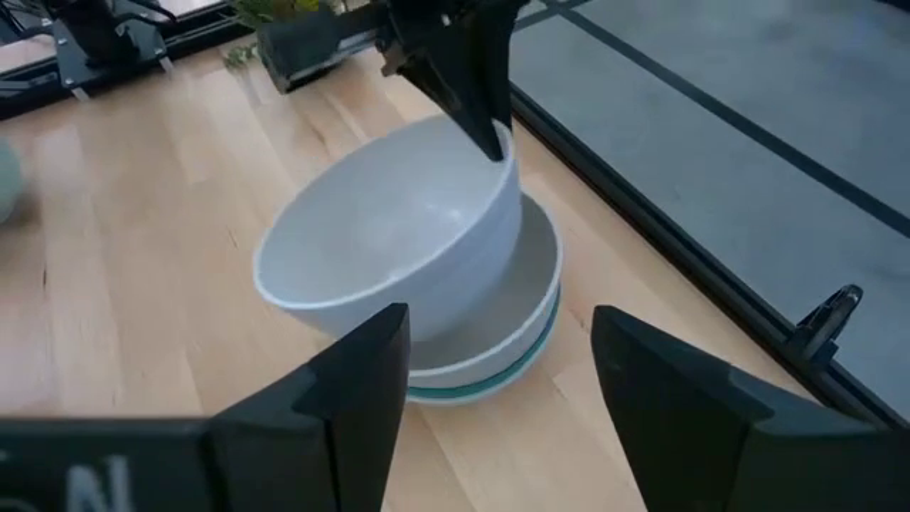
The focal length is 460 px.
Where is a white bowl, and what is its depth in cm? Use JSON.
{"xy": [395, 232], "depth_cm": 31.5}
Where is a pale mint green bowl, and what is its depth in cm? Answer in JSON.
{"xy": [10, 177], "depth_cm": 44.5}
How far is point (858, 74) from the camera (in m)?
1.895
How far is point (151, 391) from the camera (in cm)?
35.7
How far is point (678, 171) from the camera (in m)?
1.656
